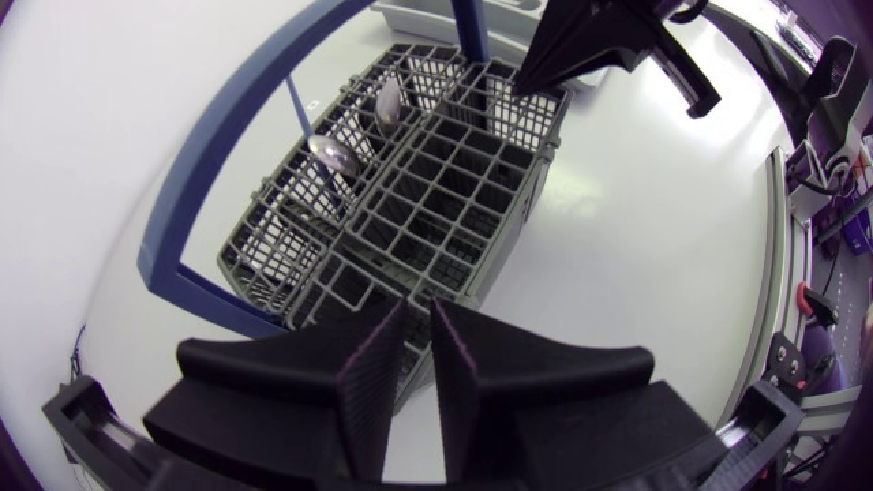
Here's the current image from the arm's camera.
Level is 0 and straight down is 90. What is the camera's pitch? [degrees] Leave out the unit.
68
